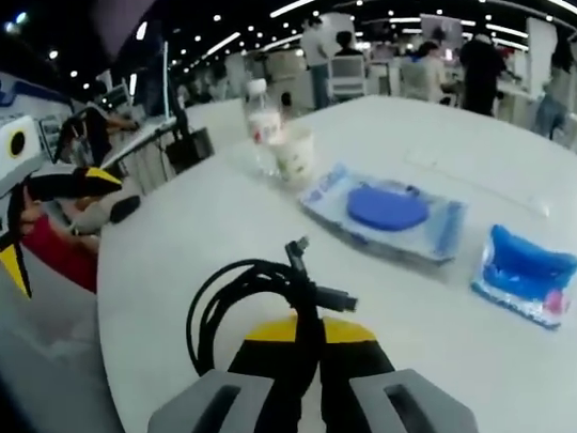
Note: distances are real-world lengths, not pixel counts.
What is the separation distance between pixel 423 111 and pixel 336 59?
87.51 inches

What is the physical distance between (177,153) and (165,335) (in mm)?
1655

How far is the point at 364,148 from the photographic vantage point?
0.437 meters

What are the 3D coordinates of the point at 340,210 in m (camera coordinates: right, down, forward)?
(0.067, -0.008, 0.289)

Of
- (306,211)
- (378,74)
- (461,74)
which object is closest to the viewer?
(306,211)

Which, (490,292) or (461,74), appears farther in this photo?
(461,74)

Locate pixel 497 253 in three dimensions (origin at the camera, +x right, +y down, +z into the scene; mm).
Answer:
(203, 37, 150)

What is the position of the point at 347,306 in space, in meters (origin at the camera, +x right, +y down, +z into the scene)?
(0.030, 0.047, 0.110)

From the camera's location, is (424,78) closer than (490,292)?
No

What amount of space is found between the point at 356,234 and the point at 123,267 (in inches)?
14.47

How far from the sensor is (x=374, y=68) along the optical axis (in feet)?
9.025

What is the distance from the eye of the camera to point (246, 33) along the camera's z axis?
3931 millimetres

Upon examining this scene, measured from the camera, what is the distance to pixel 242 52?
13.898 ft

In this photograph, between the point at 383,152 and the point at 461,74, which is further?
the point at 461,74

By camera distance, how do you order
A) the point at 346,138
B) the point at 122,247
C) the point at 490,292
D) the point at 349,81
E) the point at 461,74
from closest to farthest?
1. the point at 490,292
2. the point at 122,247
3. the point at 346,138
4. the point at 461,74
5. the point at 349,81

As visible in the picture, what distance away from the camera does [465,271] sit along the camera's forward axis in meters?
0.174

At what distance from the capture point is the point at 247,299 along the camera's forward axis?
0.217 m

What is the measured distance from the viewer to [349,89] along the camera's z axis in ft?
7.849

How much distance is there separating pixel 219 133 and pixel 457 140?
1.880 metres

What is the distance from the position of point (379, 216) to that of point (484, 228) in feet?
0.475

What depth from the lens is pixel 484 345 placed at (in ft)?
0.365

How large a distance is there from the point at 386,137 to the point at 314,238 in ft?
1.151

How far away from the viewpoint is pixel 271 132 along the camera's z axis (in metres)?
0.367
